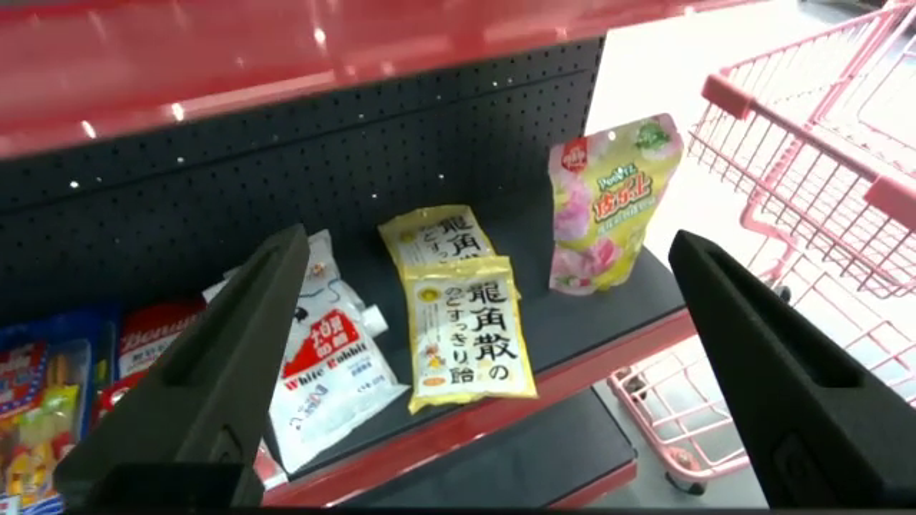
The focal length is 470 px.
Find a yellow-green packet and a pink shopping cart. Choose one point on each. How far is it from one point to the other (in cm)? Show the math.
Yellow-green packet: pixel (468, 352), depth ≈ 50.4 cm
Pink shopping cart: pixel (803, 133), depth ≈ 46.9 cm
Difference in the image plane ≈ 40.5 cm
Depth difference = 50.4 - 46.9 = 3.5 cm
Total distance = sqrt(difference in the image plane^2 + depth difference^2) = sqrt(40.5^2 + 3.5^2) = 40.7 cm
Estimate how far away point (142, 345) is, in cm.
52.3
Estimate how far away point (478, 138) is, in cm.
63.1
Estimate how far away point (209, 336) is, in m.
0.088
